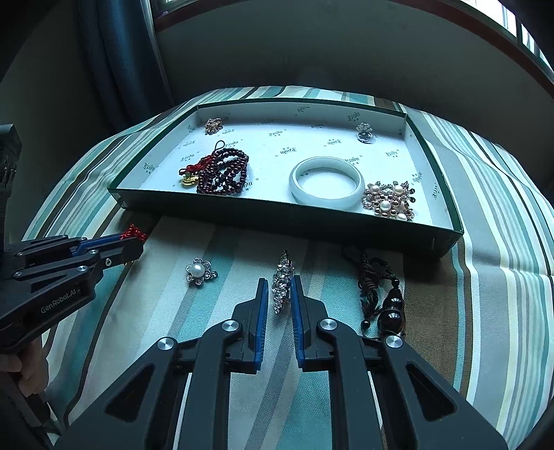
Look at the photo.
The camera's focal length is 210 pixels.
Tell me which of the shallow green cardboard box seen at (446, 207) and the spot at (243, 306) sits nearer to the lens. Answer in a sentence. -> Between the shallow green cardboard box seen at (446, 207) and the spot at (243, 306), the one closer to the camera is the spot at (243, 306).
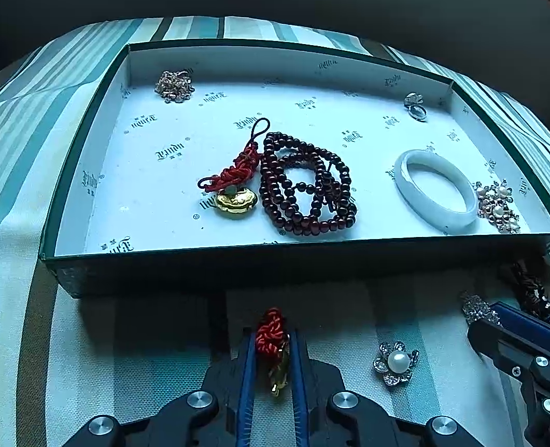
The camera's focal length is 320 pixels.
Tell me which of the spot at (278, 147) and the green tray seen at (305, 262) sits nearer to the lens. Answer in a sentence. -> Between the spot at (278, 147) and the green tray seen at (305, 262), the one closer to the camera is the green tray seen at (305, 262).
